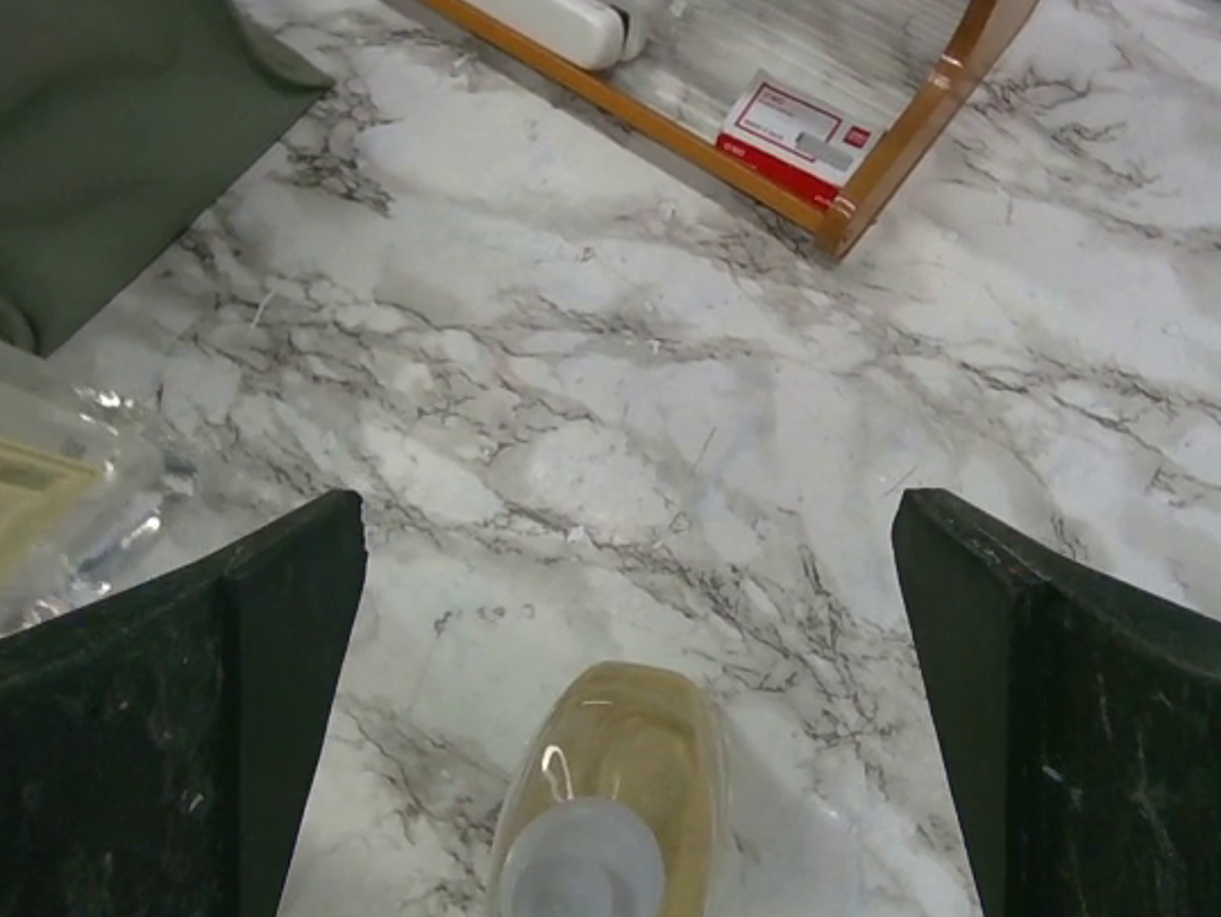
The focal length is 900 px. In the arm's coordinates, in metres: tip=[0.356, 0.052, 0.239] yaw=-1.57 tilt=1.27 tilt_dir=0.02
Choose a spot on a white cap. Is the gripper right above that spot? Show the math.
White cap: pixel (584, 872)
Where the gripper would land: (692, 654)
Gap right in the image ≈ -0.013 m
Gap up in the image ≈ -0.060 m
Image right, in the arm's axes = (cos(yaw), sin(yaw)) = (cos(-1.57), sin(-1.57)) = (0.001, -1.000)
Image up, in the arm's axes = (-sin(yaw), cos(yaw)) = (1.000, 0.001)
Move = gap right × image right + gap up × image up = -0.013 × (0.001, -1.000) + (-0.060) × (1.000, 0.001) = (-0.060, 0.013) m
New position = tip + move = (0.356, 0.052) + (-0.060, 0.013) = (0.296, 0.065) m
Length of the move = √((-0.060)² + 0.013²) = 0.061 m
Lined up (within 0.02 m)? 0.061 ≥ 0.02, so no
